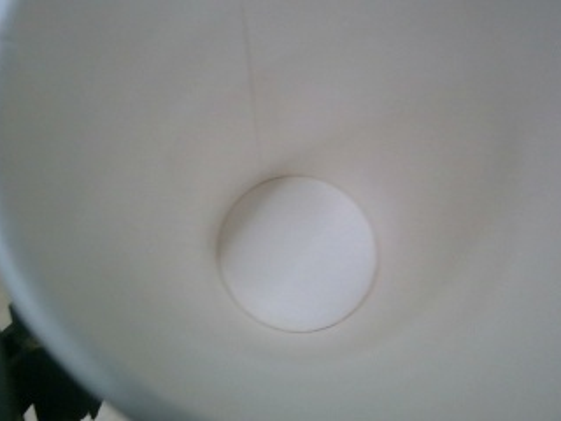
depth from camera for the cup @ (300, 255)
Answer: 0.141 m
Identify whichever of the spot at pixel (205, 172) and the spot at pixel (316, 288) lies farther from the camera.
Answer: the spot at pixel (316, 288)
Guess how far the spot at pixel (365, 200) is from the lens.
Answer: 0.136 m
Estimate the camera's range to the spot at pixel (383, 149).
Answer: 0.118 m
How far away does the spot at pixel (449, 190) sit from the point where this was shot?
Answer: 0.103 m
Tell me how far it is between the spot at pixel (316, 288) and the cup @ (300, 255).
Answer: 0.014 m
